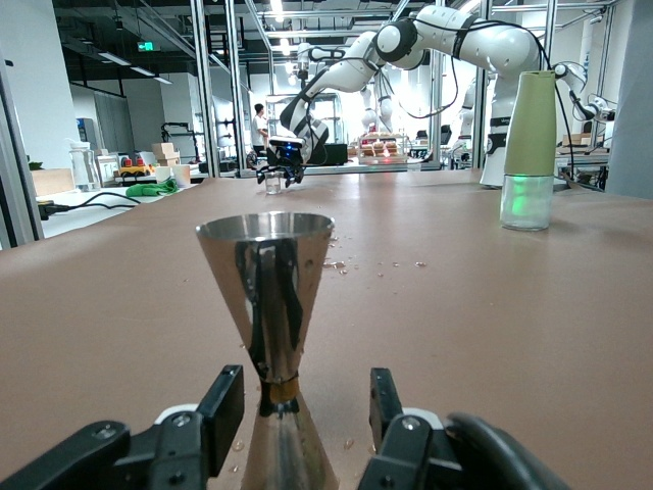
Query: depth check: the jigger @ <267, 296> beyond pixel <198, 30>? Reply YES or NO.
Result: NO
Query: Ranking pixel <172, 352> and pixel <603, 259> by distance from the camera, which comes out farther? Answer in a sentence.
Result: Pixel <603, 259> is the farther one.
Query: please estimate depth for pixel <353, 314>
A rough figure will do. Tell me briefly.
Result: Approximately 337 mm.
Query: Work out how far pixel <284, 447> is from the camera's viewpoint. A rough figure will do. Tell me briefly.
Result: Estimated at 145 mm.
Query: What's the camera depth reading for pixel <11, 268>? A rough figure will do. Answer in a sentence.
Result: I'd estimate 514 mm.
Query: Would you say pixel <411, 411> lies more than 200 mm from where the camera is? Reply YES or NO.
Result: NO
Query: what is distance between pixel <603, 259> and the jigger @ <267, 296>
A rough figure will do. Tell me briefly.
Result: ~472 mm
